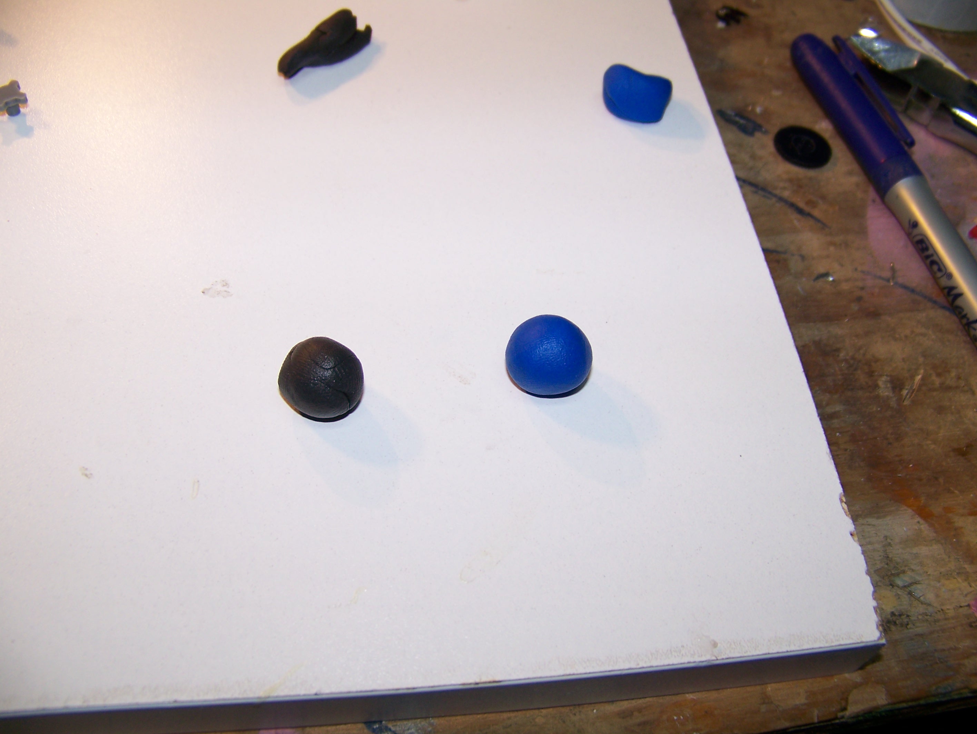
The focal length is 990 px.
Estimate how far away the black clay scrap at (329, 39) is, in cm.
22.0
